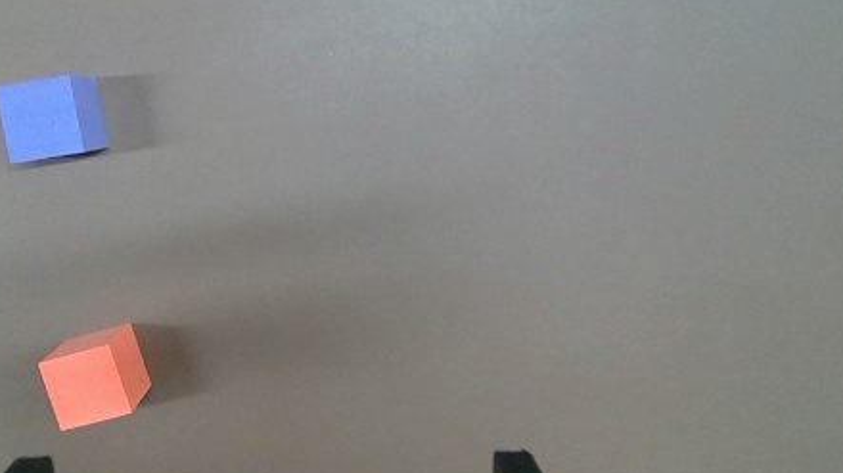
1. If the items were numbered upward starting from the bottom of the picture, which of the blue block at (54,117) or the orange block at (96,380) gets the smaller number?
The orange block.
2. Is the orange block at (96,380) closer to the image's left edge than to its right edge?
Yes.
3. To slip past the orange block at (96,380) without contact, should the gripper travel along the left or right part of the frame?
Right.
